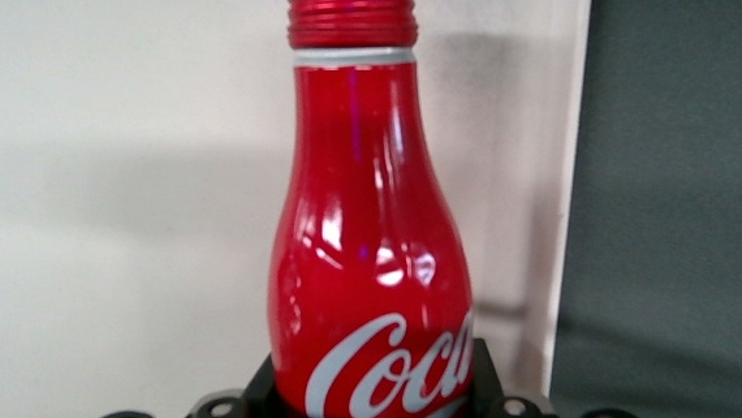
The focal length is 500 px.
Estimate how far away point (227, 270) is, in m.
0.19
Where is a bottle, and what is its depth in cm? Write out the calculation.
Pixel: (370, 317)
Opposite edges: (279, 226), (454, 226)
Size in pixels = 454 - 279 = 175 px
Actual size ≈ 3.7 cm
Distance from the camera = focal length · actual size / size in pixels = 500 · 3.7 / 175 = 10.6 cm
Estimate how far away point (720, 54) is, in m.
0.15
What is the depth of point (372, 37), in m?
0.09
